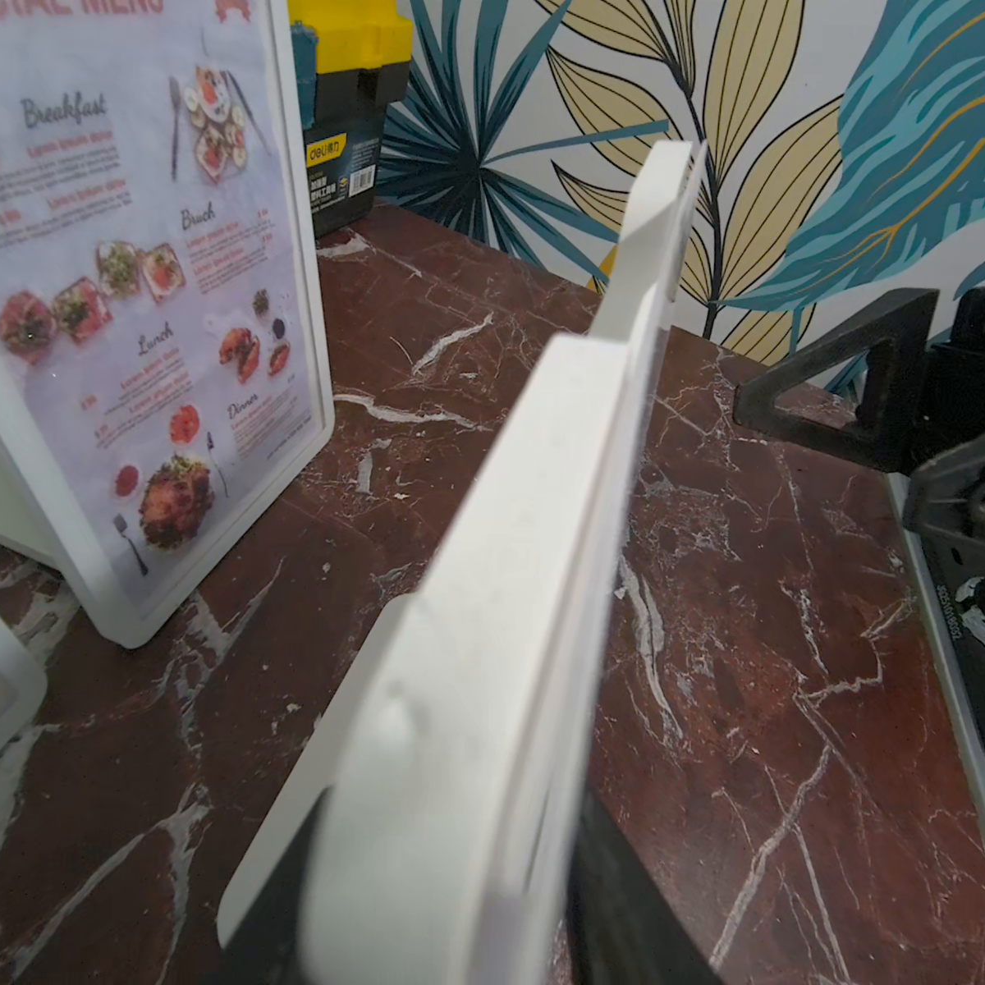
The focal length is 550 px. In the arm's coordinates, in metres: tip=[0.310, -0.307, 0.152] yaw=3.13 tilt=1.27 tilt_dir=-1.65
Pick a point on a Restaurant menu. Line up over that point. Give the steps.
Restaurant menu: at (80, 125)
Where the gripper would land: (368, 949)
Gap right in the picture ≈ -0.120 m
Gap up in the picture ≈ 0.153 m
Picture right, in the arm's axes = (cos(yaw), sin(yaw)) = (cos(3.13), sin(3.13)) = (-1.000, 0.012)
Picture up, in the arm's axes = (-sin(yaw), cos(yaw)) = (-0.012, -1.000)
Move = gap right * picture right + gap up * picture up = -0.120 * (-1.000, 0.012) + 0.153 * (-0.012, -1.000) = (0.118, -0.154) m
Target = tip + move = (0.310, -0.307) + (0.118, -0.154) = (0.428, -0.461) m
Length of the move = sqrt(0.118^2 + (-0.154)^2) = 0.194 m
Lined up already (within 0.02 m)? 0.194 >= 0.02, so no
